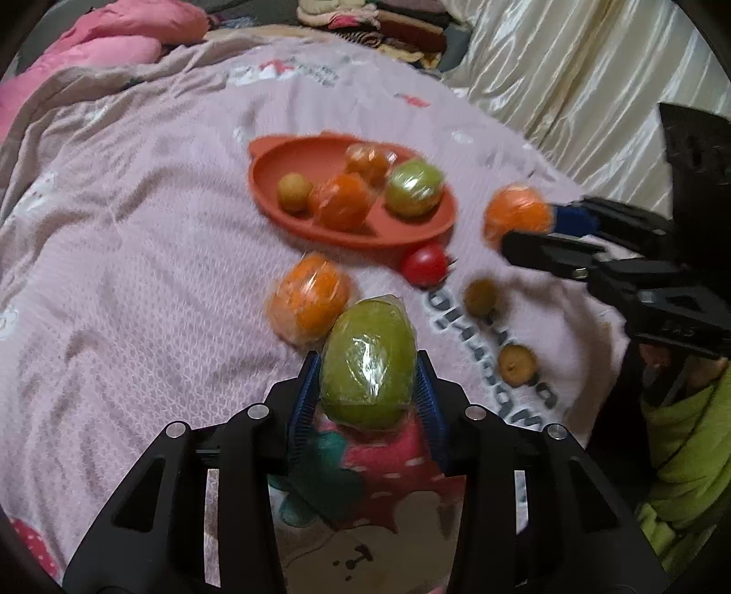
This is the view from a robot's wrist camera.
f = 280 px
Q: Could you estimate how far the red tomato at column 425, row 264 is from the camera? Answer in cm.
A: Roughly 17.1 centimeters from the viewpoint.
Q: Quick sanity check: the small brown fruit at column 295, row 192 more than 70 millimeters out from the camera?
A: Yes
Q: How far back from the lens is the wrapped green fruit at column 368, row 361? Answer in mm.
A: It's about 97 millimeters away.
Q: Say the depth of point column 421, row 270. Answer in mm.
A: 171 millimeters.
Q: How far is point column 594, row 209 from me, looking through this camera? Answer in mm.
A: That's 121 millimeters.
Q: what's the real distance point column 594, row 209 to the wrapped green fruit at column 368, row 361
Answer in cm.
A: Straight line: 15.7 centimeters.
